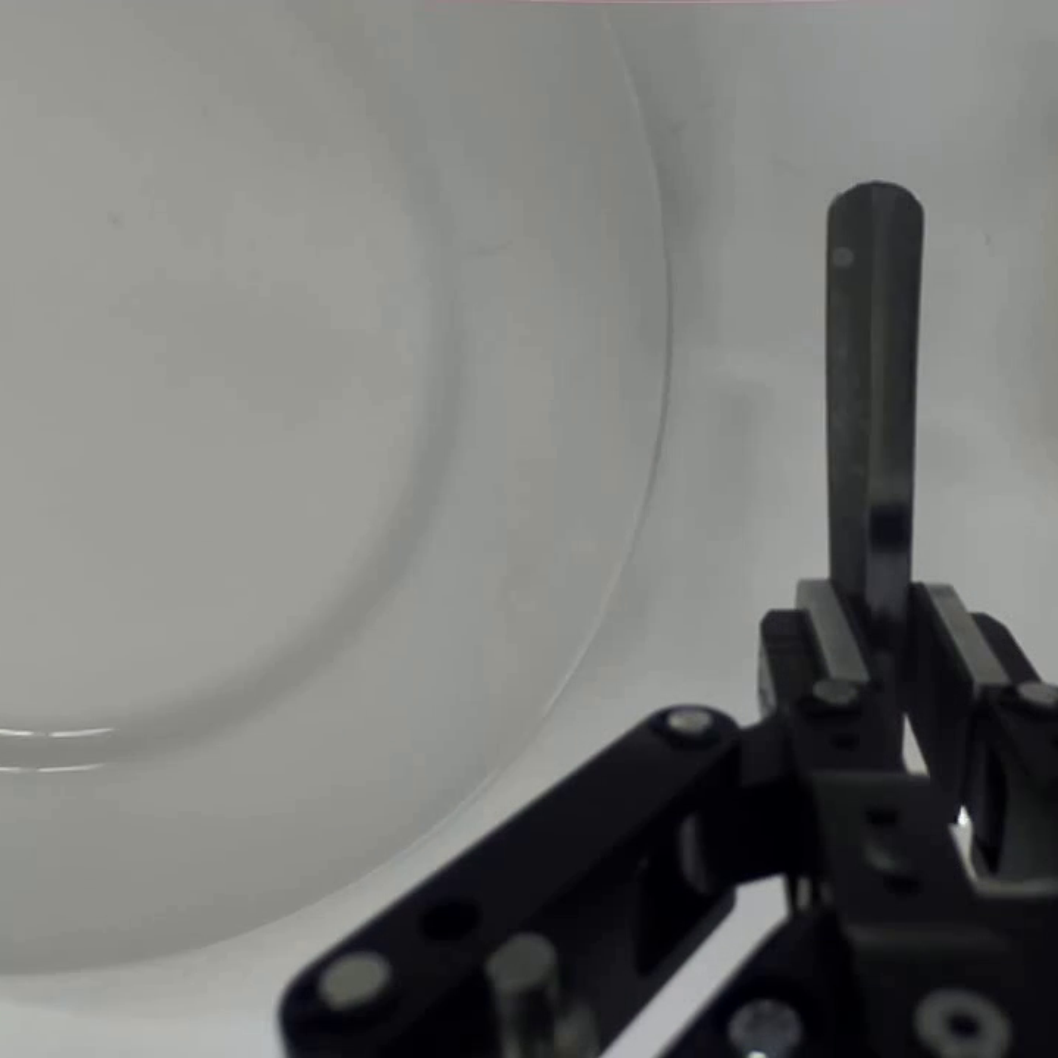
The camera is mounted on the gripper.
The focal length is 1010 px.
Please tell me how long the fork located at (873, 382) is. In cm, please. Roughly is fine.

approx. 7 cm

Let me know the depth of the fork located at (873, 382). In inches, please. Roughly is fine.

approx. 6 in

